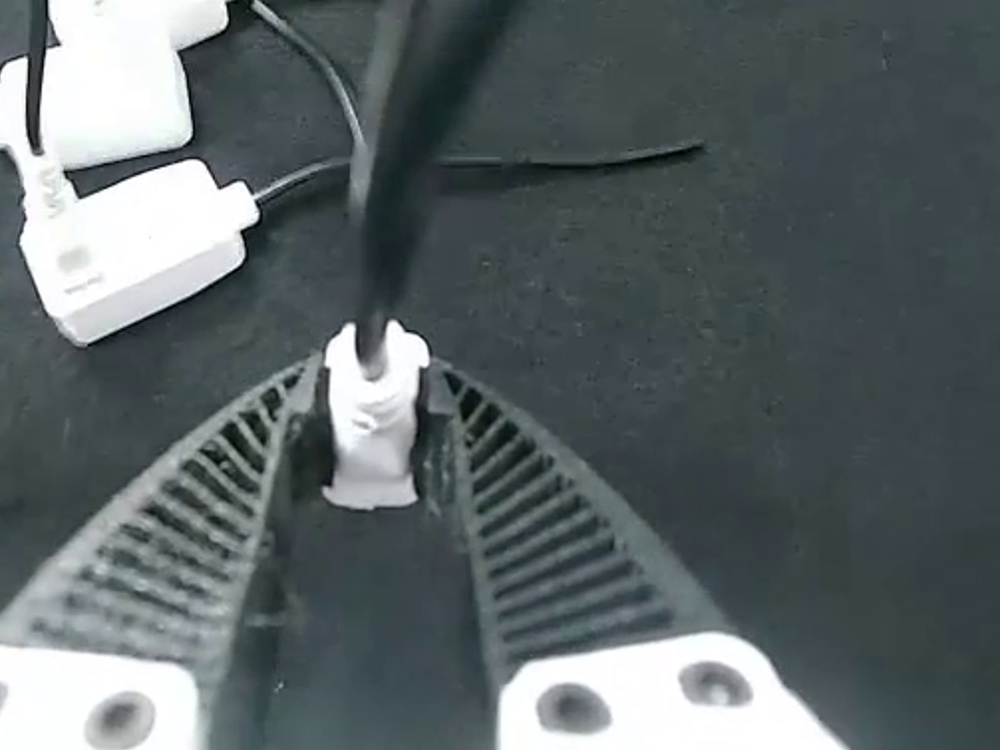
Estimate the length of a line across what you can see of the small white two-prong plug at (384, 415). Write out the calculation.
True size ≈ 1.2 cm
Edges: (330, 415), (415, 416)
Size in pixels = sqrt((415 - 330)^2 + (416 - 415)^2) = 85 px
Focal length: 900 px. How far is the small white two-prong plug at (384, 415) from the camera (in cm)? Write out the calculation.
Distance from the camera = focal length * true size / size in pixels = 900 * 1.2 / 85 = 12.7 cm
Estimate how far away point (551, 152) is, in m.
0.258
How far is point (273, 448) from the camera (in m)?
0.109
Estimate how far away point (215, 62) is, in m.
0.275
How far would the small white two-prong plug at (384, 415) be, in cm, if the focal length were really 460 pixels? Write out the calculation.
Distance from the camera = focal length * true size / size in pixels = 460 * 1.2 / 85 = 6.5 cm
